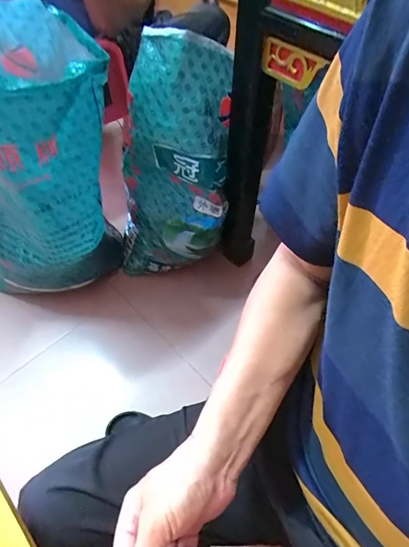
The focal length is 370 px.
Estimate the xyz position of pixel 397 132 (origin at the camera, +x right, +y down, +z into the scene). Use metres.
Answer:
(0.112, -0.082, 0.212)

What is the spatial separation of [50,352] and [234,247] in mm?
569

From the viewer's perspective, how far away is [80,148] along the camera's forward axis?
696mm

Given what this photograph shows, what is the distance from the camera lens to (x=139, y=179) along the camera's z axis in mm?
837

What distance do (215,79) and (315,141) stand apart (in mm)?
451

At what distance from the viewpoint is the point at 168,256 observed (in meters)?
0.967

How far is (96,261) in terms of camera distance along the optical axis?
99.1 cm

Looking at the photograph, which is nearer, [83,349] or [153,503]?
[153,503]

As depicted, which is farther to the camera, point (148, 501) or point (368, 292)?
point (148, 501)

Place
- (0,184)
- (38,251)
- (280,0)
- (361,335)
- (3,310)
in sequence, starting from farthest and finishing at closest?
(3,310) > (38,251) > (0,184) > (280,0) > (361,335)

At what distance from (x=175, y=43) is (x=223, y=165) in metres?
0.241

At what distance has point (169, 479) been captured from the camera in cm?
29.4

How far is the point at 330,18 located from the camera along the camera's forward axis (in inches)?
20.26

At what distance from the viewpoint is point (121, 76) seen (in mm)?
962

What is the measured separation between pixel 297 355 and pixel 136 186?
2.040 ft

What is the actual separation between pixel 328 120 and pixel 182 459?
0.293 meters

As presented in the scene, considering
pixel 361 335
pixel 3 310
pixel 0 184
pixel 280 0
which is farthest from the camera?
pixel 3 310

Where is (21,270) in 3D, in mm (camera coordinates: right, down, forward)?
(-430, -8, 859)

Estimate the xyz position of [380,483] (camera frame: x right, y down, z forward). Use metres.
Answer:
(0.140, 0.167, 0.291)

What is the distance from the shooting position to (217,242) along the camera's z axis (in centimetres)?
96.6

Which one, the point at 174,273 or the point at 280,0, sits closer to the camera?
the point at 280,0

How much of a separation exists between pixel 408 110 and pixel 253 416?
0.263 metres

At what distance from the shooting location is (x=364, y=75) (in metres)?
0.221
